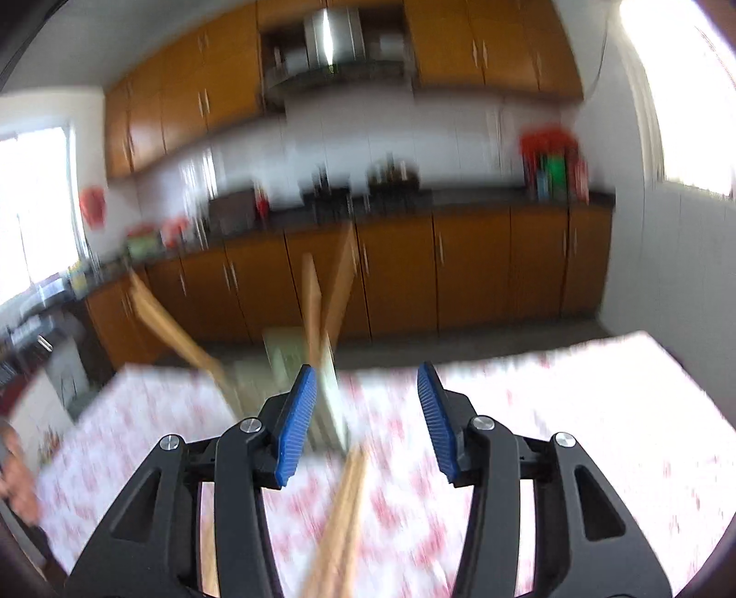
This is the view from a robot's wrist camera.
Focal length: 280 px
Prompt: I'd like to know how much farther pixel 216,221 is than pixel 510,127 from where the camera is. I need it in metres. No need to be exact.
Response: 0.3

Prompt: How far do you reckon pixel 293,95 is from pixel 510,127? I need it in metres. No need to be exact.
Response: 1.5

Prompt: Which is closer to the camera if you compare pixel 419,239 and pixel 509,186?
Response: pixel 419,239

Prompt: Pixel 434,147 nearer to the lens than pixel 293,95?
Response: nope

Prompt: From where this photo was taken, how far away is pixel 355,366? I need it in metres. No need to be exact.
Response: 1.5

Prompt: Roughly how far is pixel 509,186 from pixel 216,221 in the actual scene? I need it in metres. No need to be exact.
Response: 2.2

Prompt: Quick check: how far is pixel 434,147 from pixel 419,239? I need it in metres. No need to be exact.
Response: 0.8

